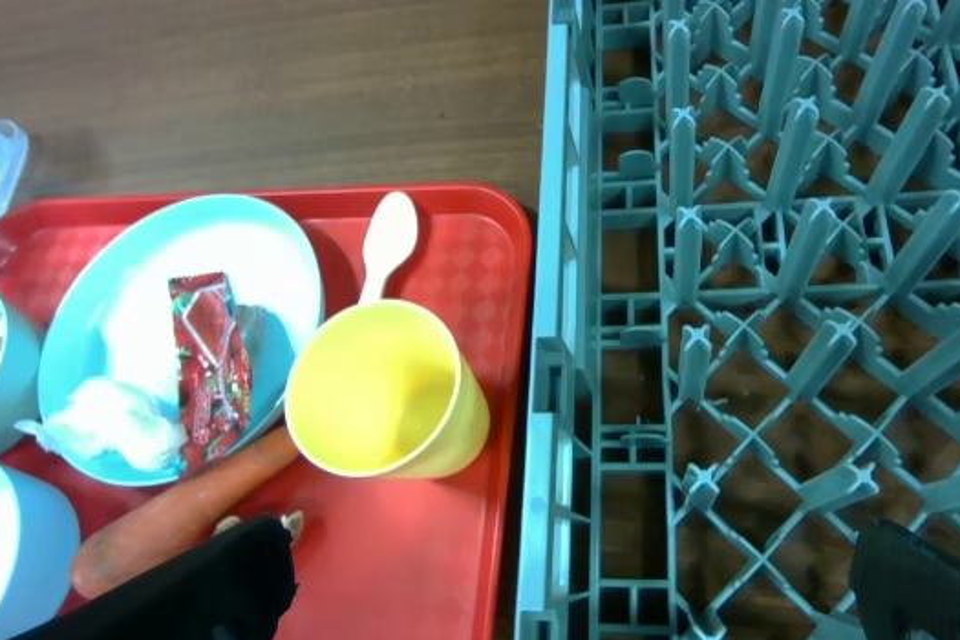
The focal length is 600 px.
the white plastic spoon horizontal side vs hand - left
L/R of the bowl at (x=229, y=234) w.r.t. gripper - left
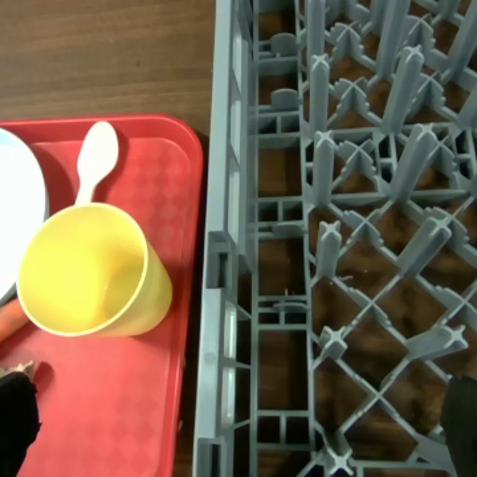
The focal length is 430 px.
the white plastic spoon horizontal side vs hand - left
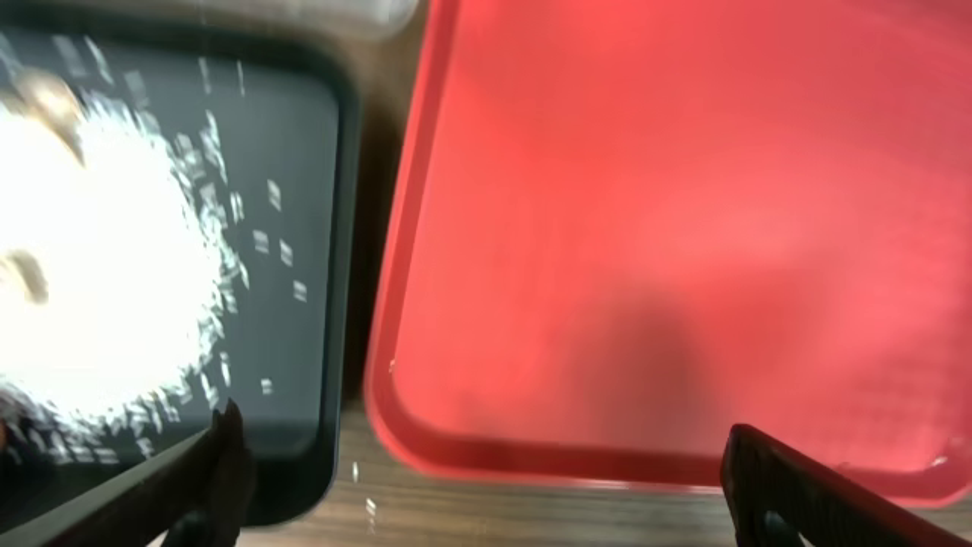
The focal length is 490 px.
the black tray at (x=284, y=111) horizontal side vs hand - left
